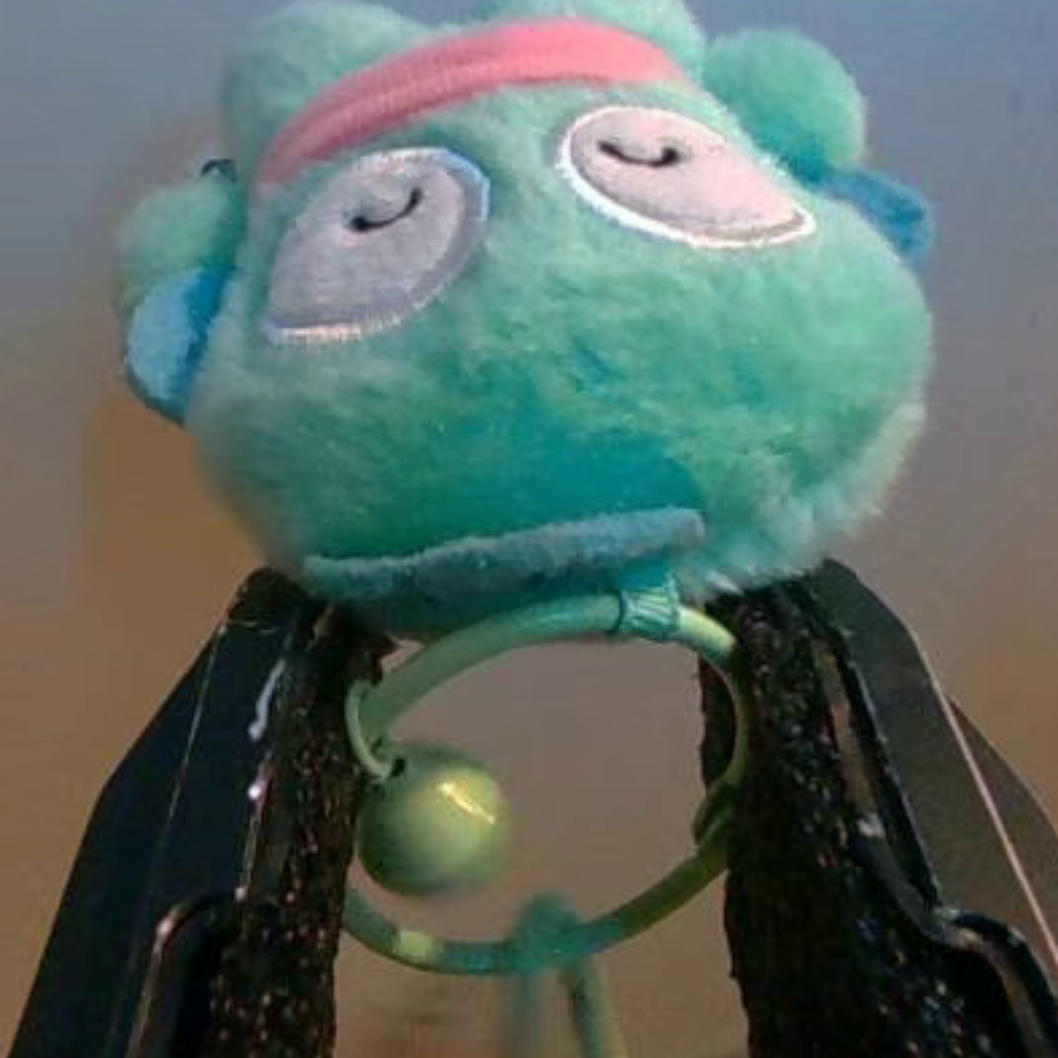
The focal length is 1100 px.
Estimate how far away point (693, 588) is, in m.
0.085
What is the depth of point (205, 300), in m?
0.105
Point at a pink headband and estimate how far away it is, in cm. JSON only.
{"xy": [461, 68], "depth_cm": 10.6}
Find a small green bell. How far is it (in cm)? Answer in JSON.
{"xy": [432, 827], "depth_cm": 9.7}
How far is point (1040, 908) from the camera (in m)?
0.064
